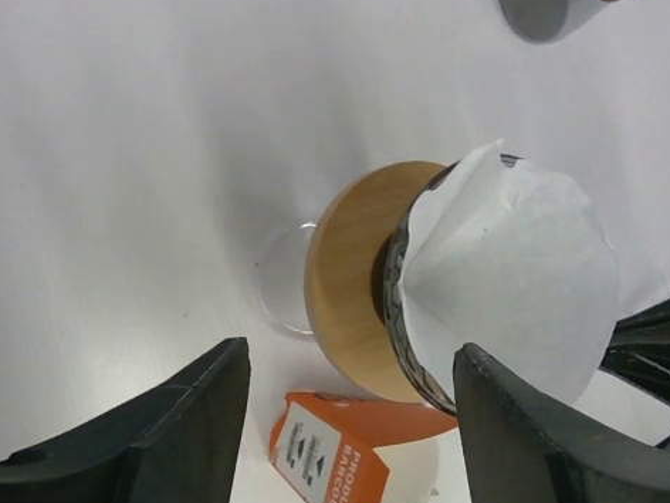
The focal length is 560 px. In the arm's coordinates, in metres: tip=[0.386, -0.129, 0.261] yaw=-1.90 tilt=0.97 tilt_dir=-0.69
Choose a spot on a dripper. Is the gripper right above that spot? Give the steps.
Dripper: pixel (354, 286)
Spot straight below the gripper: (189, 319)
Error right in the picture ~ 0.049 m
Error up in the picture ~ 0.021 m
Picture right, in the arm's axes = (cos(yaw), sin(yaw)) = (cos(-1.90), sin(-1.90)) = (-0.323, -0.946)
Picture up, in the arm's axes = (-sin(yaw), cos(yaw)) = (0.946, -0.323)
Move = error right * picture right + error up * picture up = 0.049 * (-0.323, -0.946) + 0.021 * (0.946, -0.323) = (0.004, -0.053) m
New position = tip + move = (0.386, -0.129) + (0.004, -0.053) = (0.390, -0.182) m
Length of the move = sqrt(0.004**2 + (-0.053)**2) = 0.053 m
Lined up (within 0.02 m)? 0.053 >= 0.02, so no
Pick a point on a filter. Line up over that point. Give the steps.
Filter: pixel (508, 279)
Spot straight below the gripper: (189, 319)
Error right in the picture ~ 0.078 m
Error up in the picture ~ 0.022 m
Picture right, in the arm's axes = (cos(yaw), sin(yaw)) = (cos(-1.90), sin(-1.90)) = (-0.323, -0.946)
Picture up, in the arm's axes = (-sin(yaw), cos(yaw)) = (0.946, -0.323)
Move = error right * picture right + error up * picture up = 0.078 * (-0.323, -0.946) + 0.022 * (0.946, -0.323) = (-0.004, -0.081) m
New position = tip + move = (0.386, -0.129) + (-0.004, -0.081) = (0.382, -0.210) m
Length of the move = sqrt((-0.004)**2 + (-0.081)**2) = 0.081 m
Lined up to begin with (within 0.02 m)? 0.081 >= 0.02, so no
